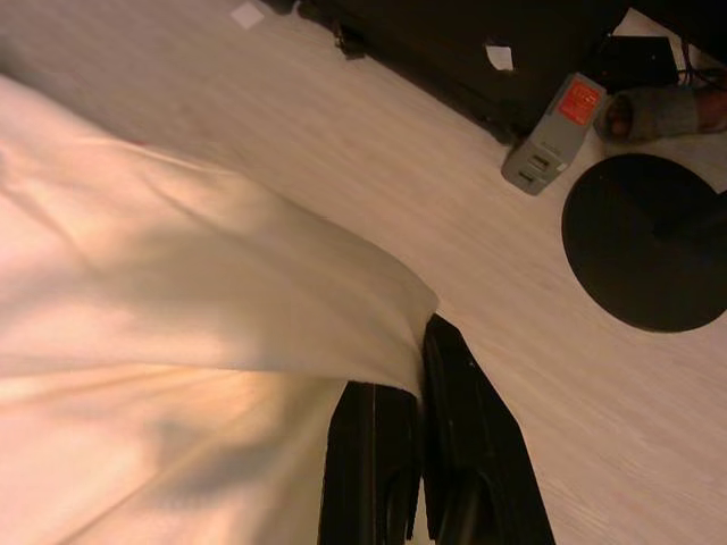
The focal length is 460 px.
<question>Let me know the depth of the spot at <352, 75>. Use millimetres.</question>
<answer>852 mm or so.</answer>
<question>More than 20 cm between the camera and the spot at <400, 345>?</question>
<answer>No.</answer>
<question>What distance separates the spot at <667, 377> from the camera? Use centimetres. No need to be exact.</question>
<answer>Close to 76 cm.</answer>
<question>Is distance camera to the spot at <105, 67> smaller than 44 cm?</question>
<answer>No.</answer>
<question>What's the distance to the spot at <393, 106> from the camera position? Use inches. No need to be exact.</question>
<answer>Depth: 33 in.</answer>
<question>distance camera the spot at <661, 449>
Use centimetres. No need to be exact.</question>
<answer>Roughly 73 cm.</answer>
